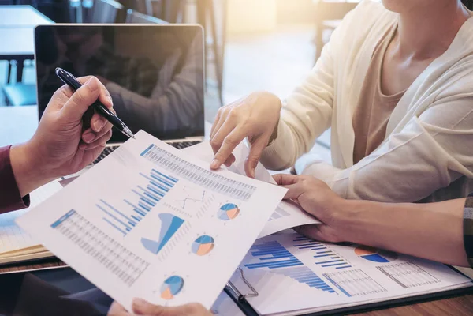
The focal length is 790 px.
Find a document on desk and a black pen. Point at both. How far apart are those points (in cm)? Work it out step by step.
Document on desk: pixel (154, 223), depth ≈ 85.7 cm
Black pen: pixel (96, 103), depth ≈ 97.2 cm
Offset across the image ≈ 16.0 cm
Depth offset = 97.2 - 85.7 = 11.5 cm
Distance = √(offset across the image² + depth offset²) = √(16.0² + 11.5²) = 19.7 cm
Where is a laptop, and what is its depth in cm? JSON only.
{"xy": [132, 74], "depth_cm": 134.5}
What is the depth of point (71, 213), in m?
0.839
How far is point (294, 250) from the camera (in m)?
0.959
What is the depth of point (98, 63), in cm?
132.4
